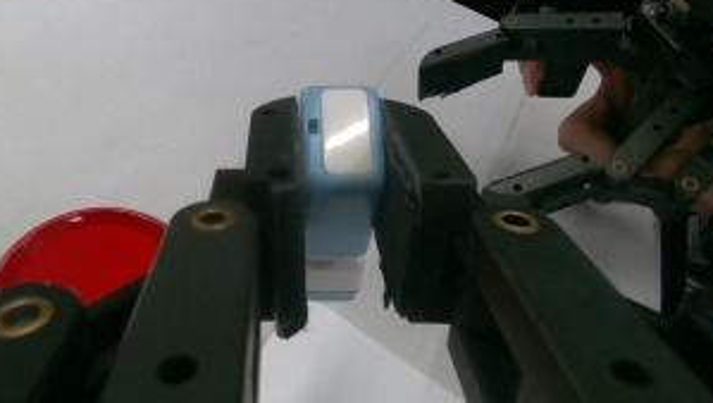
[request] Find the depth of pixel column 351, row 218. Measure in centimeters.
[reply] 10.6 cm
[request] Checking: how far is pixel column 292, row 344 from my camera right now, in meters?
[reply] 0.212 m
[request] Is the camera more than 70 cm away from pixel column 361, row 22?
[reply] no
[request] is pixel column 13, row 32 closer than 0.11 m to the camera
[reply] no
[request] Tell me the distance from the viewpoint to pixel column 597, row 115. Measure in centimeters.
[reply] 27.4 cm
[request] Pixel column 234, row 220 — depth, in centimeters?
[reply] 7.8 cm
